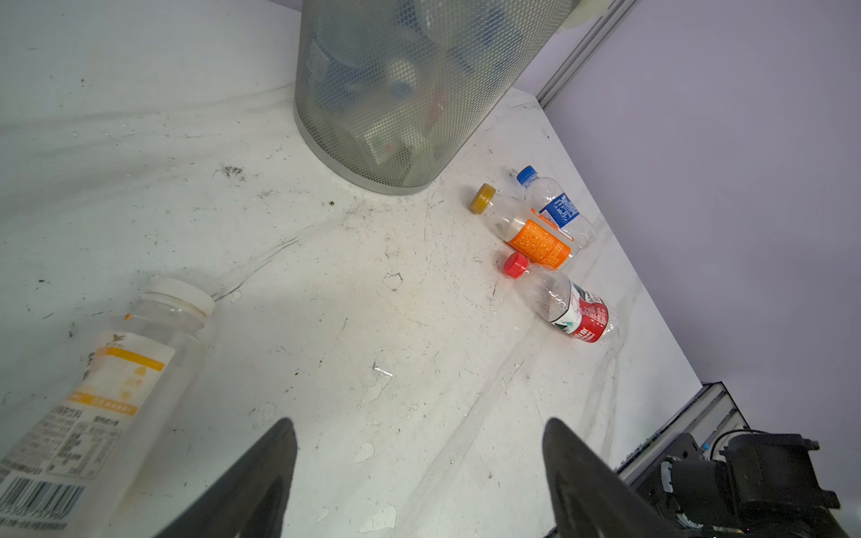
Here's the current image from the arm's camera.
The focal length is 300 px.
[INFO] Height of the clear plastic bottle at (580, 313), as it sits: 5.2 centimeters.
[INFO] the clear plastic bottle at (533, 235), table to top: 5.6 centimeters.
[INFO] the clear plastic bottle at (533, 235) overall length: 15.8 centimeters.
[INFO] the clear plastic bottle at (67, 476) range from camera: 14.0 centimeters.
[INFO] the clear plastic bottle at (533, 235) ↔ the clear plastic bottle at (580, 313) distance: 11.5 centimeters.
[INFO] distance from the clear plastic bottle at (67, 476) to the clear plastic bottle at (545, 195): 55.0 centimeters.
